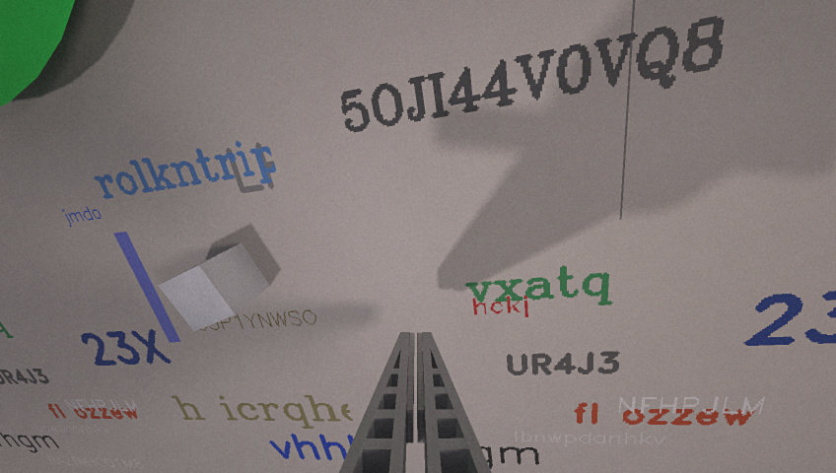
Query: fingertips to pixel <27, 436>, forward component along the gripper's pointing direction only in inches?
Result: 3.7 inches.
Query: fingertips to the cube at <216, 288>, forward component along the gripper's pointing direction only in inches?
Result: 0.6 inches.
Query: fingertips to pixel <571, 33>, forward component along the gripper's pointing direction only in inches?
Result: 0.3 inches.
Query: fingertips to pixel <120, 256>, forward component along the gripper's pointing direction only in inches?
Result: 2.0 inches.
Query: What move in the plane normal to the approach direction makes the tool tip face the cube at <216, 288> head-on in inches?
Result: Go 3.3 inches left and 0.7 inches up.
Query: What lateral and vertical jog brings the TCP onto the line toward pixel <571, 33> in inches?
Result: Just 2.1 inches right and 4.3 inches up.
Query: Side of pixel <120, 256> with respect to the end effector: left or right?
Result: Easy: left.
